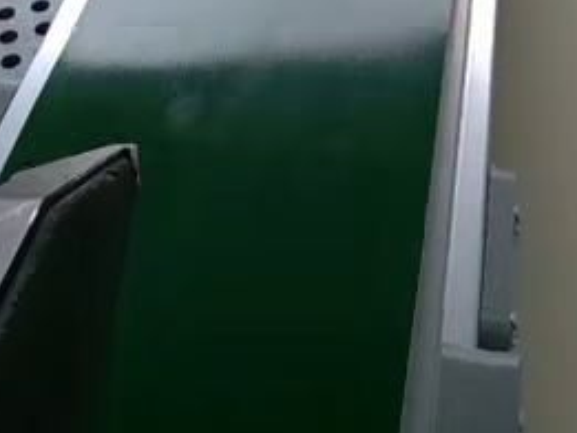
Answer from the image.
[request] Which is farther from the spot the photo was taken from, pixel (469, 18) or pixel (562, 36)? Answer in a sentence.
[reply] Pixel (562, 36) is further.
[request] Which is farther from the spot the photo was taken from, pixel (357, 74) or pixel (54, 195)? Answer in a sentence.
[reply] Pixel (357, 74) is further.
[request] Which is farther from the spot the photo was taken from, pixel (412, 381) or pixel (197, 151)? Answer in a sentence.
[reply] Pixel (197, 151) is further.
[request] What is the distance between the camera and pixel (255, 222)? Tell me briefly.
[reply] Roughly 152 mm.
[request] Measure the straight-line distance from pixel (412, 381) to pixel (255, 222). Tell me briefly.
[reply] roughly 39 mm
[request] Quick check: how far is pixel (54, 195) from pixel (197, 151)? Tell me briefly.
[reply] ~80 mm
